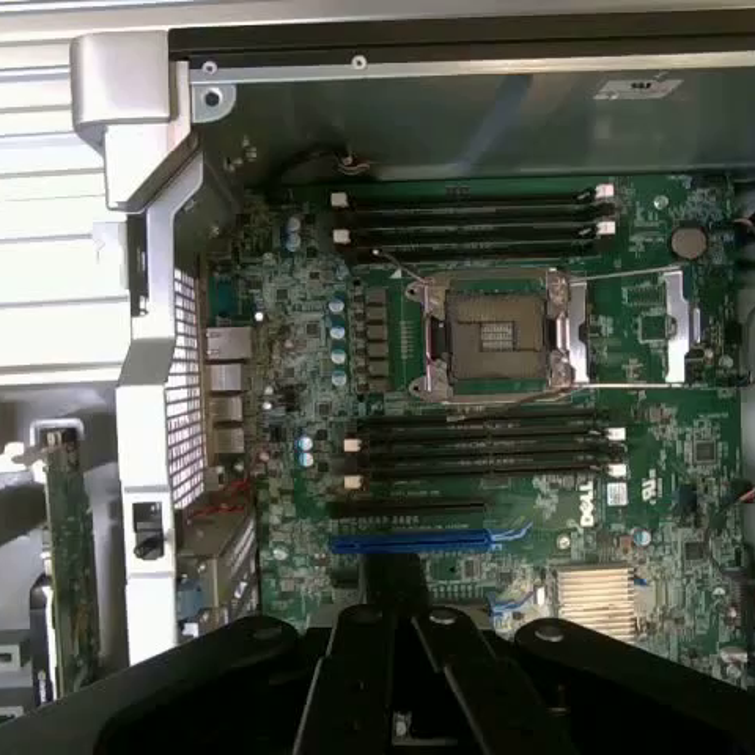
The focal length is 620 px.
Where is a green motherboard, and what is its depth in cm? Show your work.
Pixel: (419, 408)
Edge pixels: (244, 434), (740, 428)
Span in pixels = √((740 - 244)² + (434 - 428)²) = 496 px
Actual span ≈ 28.6 cm
Distance = focal length · actual span / span in pixels = 620 · 28.6 / 496 = 35.8 cm
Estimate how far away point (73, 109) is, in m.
0.211
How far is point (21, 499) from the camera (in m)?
0.365
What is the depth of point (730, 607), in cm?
35.7
